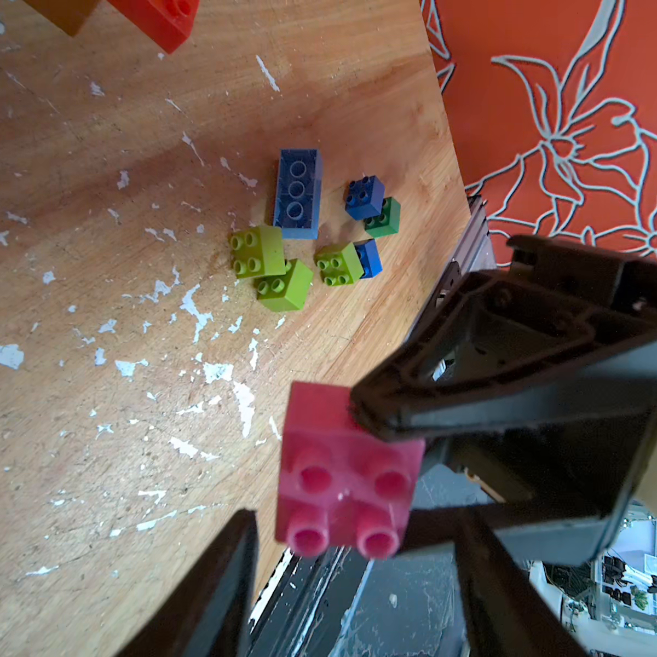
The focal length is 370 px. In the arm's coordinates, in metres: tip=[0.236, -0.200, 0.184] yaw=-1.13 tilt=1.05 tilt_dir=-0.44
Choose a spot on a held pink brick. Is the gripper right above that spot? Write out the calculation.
Held pink brick: pixel (345, 454)
Spot straight below the gripper: (354, 526)
Gap right in the image ≈ -0.008 m
Gap up in the image ≈ 0.019 m
Image right, in the arm's axes = (cos(yaw), sin(yaw)) = (cos(-1.13), sin(-1.13)) = (0.427, -0.904)
Image up, in the arm's axes = (-sin(yaw), cos(yaw)) = (0.904, 0.427)
Move = gap right × image right + gap up × image up = -0.008 × (0.427, -0.904) + 0.019 × (0.904, 0.427) = (0.014, 0.015) m
Goal = tip + move = (0.236, -0.200) + (0.014, 0.015) = (0.250, -0.185) m
Distance to move = √(0.014² + 0.015²) = 0.021 m
Lined up (within 0.02 m)? 0.021 ≥ 0.02, so no
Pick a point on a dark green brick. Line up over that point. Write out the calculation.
Dark green brick: pixel (384, 217)
Spot straight below the gripper: (354, 526)
Gap right in the image ≈ 0.237 m
Gap up in the image ≈ 0.182 m
Image right, in the arm's axes = (cos(yaw), sin(yaw)) = (cos(-1.13), sin(-1.13)) = (0.427, -0.904)
Image up, in the arm's axes = (-sin(yaw), cos(yaw)) = (0.904, 0.427)
Move = gap right × image right + gap up × image up = 0.237 × (0.427, -0.904) + 0.182 × (0.904, 0.427) = (0.266, -0.137) m
Goal = tip + move = (0.236, -0.200) + (0.266, -0.137) = (0.502, -0.337) m
Distance to move = √(0.266² + (-0.137)²) = 0.299 m
Lined up before moving (within 0.02 m)? 0.299 ≥ 0.02, so no
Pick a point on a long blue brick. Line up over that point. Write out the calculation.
Long blue brick: pixel (297, 194)
Spot straight below the gripper: (354, 526)
Gap right in the image ≈ 0.121 m, after correcting for the viewing angle (in raw pixels, the point is left of the landing spot)
Gap up in the image ≈ 0.166 m
Image right, in the arm's axes = (cos(yaw), sin(yaw)) = (cos(-1.13), sin(-1.13)) = (0.427, -0.904)
Image up, in the arm's axes = (-sin(yaw), cos(yaw)) = (0.904, 0.427)
Move = gap right × image right + gap up × image up = 0.121 × (0.427, -0.904) + 0.166 × (0.904, 0.427) = (0.202, -0.039) m
Goal = tip + move = (0.236, -0.200) + (0.202, -0.039) = (0.438, -0.239) m
Distance to move = √(0.202² + (-0.039)²) = 0.206 m
Lined up before moving (within 0.02 m)? 0.206 ≥ 0.02, so no
